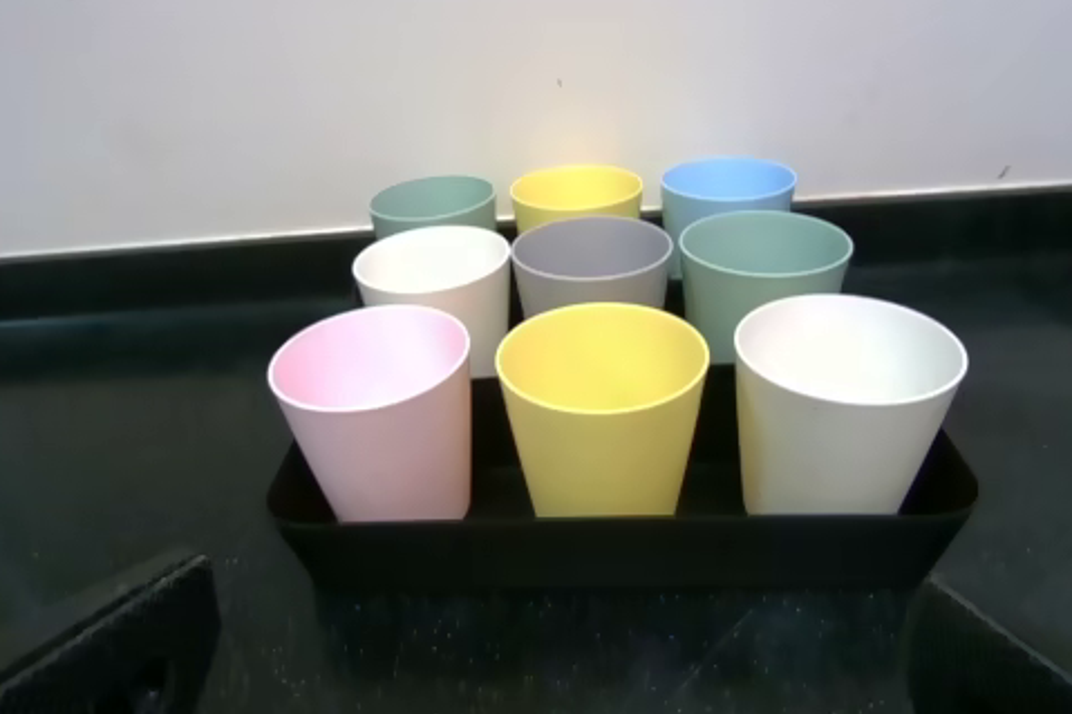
Operator: Passing an item from the spot of the yellow cup near (600, 361) to the spot of the pink cup near (368, 374), which image direction does it move: right or left?
Robot: left
Operator: If the photo were rotated 180 degrees, which side of the yellow cup near (600, 361) would the pink cup near (368, 374) be on, left or right?
Robot: right
